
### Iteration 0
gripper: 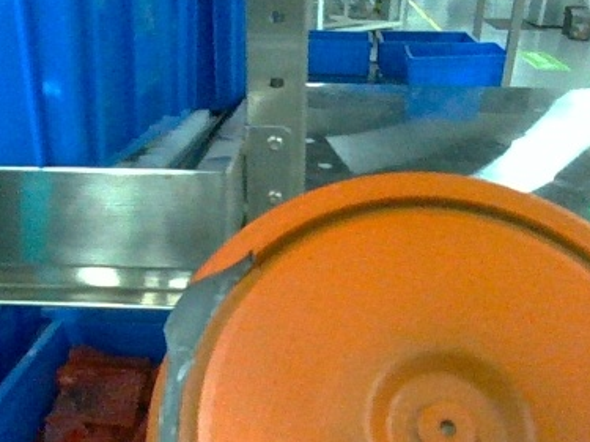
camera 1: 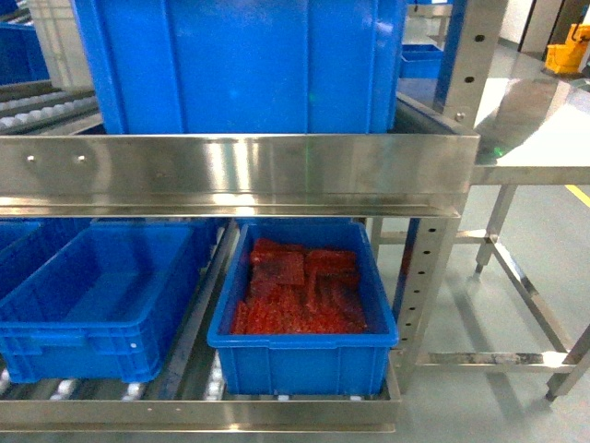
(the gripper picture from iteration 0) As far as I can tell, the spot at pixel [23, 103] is 40 cm from the camera.

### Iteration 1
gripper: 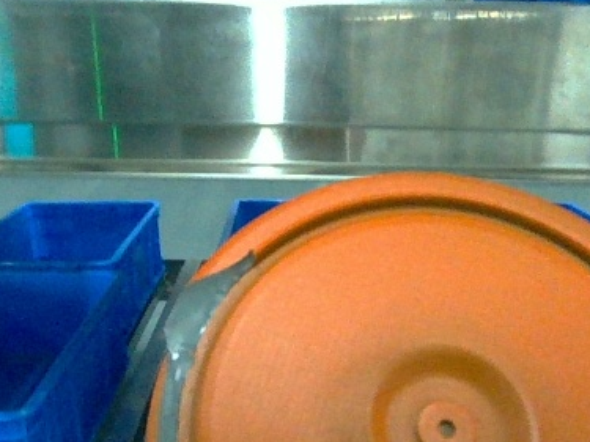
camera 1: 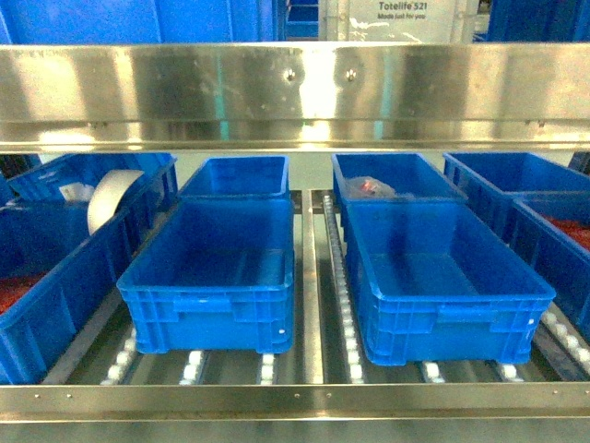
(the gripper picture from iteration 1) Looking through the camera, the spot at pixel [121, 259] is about 108 cm away.
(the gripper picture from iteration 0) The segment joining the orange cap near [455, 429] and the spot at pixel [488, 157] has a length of 83 cm.
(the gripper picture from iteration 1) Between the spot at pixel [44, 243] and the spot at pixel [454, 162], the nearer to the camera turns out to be the spot at pixel [454, 162].
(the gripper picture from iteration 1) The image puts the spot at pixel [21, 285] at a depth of 102 cm.
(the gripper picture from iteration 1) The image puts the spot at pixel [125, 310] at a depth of 110 cm.
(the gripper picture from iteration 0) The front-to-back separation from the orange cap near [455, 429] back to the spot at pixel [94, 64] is 34 cm.
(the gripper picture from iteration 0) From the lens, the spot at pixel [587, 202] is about 74 cm away.
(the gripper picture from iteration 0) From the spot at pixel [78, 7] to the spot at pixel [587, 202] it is 59 cm.
